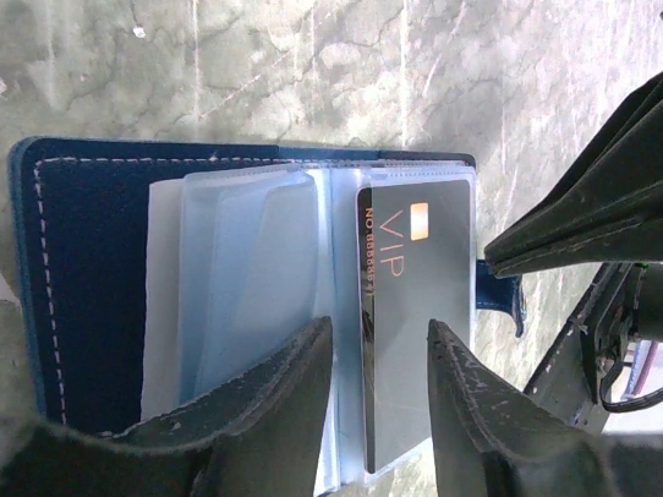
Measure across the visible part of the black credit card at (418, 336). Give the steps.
Real span ≈ 8.3 cm
Edge pixels: (413, 184), (422, 439)
Span in pixels = √((422 - 413)² + (439 - 184)²) = 255 px
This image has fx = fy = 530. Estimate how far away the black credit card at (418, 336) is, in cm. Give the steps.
Depth = focal length × real span / span in pixels = 530 × 8.3 / 255 = 17.3 cm
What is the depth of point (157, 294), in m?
0.109
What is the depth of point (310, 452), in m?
0.123
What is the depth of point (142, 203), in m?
0.107
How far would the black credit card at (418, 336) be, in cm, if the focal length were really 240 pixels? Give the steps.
Depth = focal length × real span / span in pixels = 240 × 8.3 / 255 = 7.8 cm
